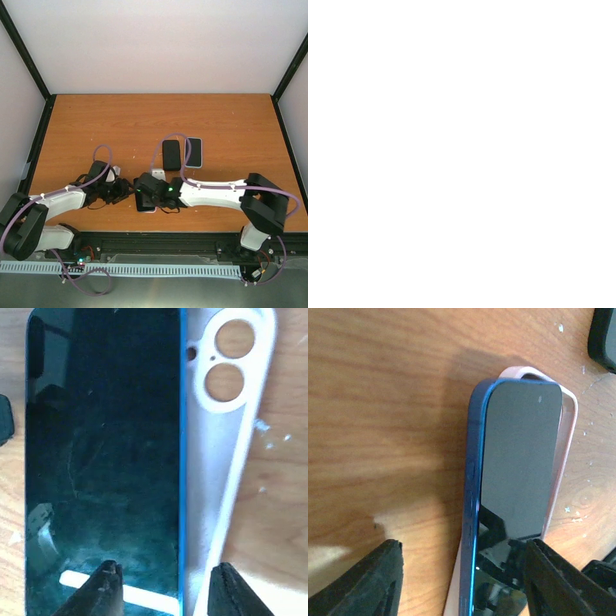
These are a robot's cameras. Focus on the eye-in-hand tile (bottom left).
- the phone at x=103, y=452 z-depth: 14 centimeters
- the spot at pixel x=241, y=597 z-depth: 7 centimeters
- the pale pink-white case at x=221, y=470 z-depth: 14 centimeters
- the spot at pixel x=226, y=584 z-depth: 8 centimeters
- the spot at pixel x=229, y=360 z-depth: 14 centimeters
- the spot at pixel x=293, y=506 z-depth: 13 centimeters
